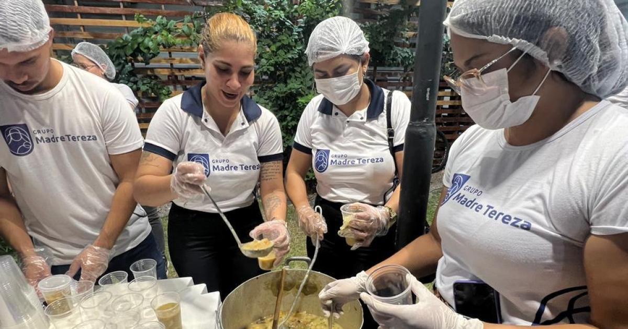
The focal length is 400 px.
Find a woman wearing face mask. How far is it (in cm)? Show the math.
Pixel: (348, 153)
Opposite edges: (344, 17), (351, 273)
Span in pixels = sqrt((351 - 344)^2 + (273 - 17)^2) = 256 px
Physical span: about 74.0 cm
Distance from the camera = focal length * physical span / span in pixels = 400 * 74.0 / 256 = 115.6 cm
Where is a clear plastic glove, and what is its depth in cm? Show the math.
Pixel: (341, 294)
Opposite edges: (322, 307), (367, 274)
Span in pixels = sqrt((367 - 322)^2 + (307 - 274)^2) = 56 px
Physical span: about 10.8 cm
Distance from the camera = focal length * physical span / span in pixels = 400 * 10.8 / 56 = 77.1 cm
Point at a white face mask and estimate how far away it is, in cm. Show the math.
Pixel: (496, 100)
Opposite edges: (460, 95), (536, 106)
Span in pixels = sqrt((536 - 460)^2 + (106 - 95)^2) = 77 px
Physical span: about 12.7 cm
Distance from the camera = focal length * physical span / span in pixels = 400 * 12.7 / 77 = 66.0 cm
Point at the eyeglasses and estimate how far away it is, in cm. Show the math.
Pixel: (473, 74)
Opposite edges: (449, 85), (516, 48)
Span in pixels = sqrt((516 - 449)^2 + (85 - 48)^2) = 77 px
Physical span: about 13.3 cm
Distance from the camera = focal length * physical span / span in pixels = 400 * 13.3 / 77 = 69.1 cm
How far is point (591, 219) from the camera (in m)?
0.556
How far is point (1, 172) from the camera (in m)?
0.937
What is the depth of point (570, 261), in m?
0.590
